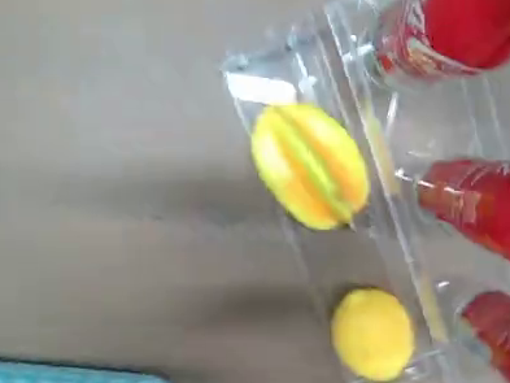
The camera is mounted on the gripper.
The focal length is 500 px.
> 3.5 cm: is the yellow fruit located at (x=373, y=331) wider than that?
yes
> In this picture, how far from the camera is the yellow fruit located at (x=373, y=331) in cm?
40 cm
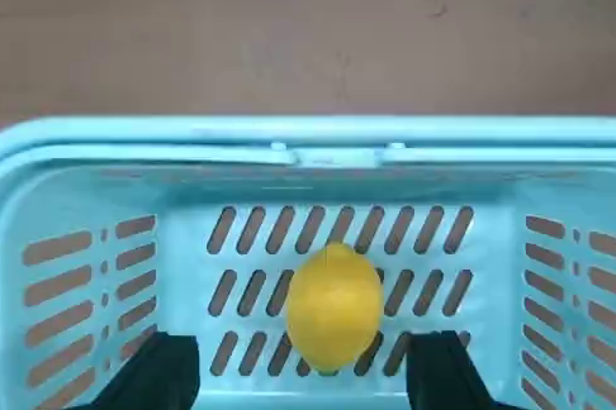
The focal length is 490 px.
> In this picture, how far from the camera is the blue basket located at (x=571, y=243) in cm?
28 cm
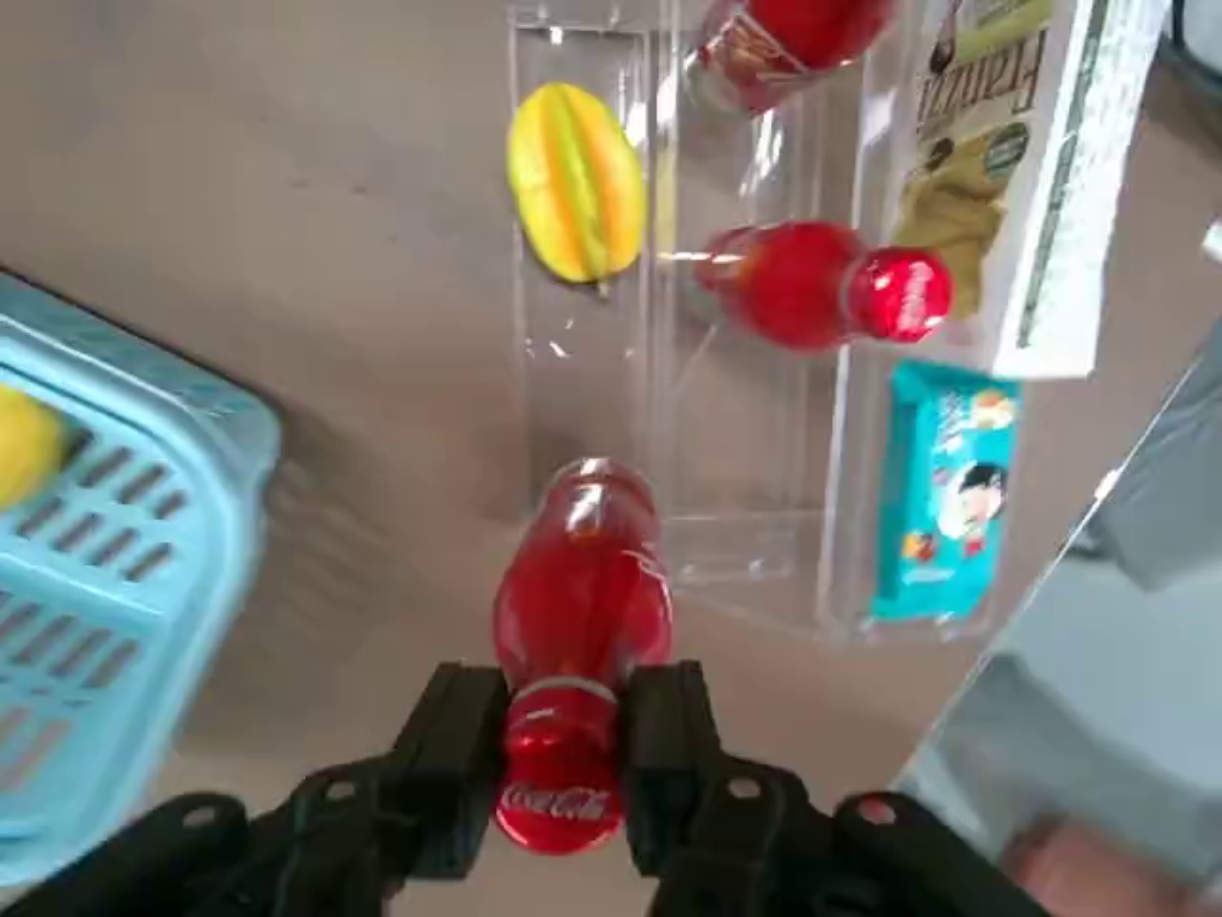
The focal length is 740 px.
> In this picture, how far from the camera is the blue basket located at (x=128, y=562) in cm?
46 cm
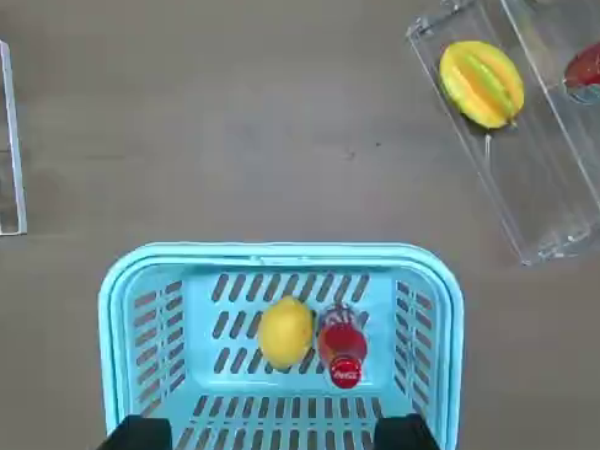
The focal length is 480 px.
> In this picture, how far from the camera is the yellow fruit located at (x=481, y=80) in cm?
49 cm
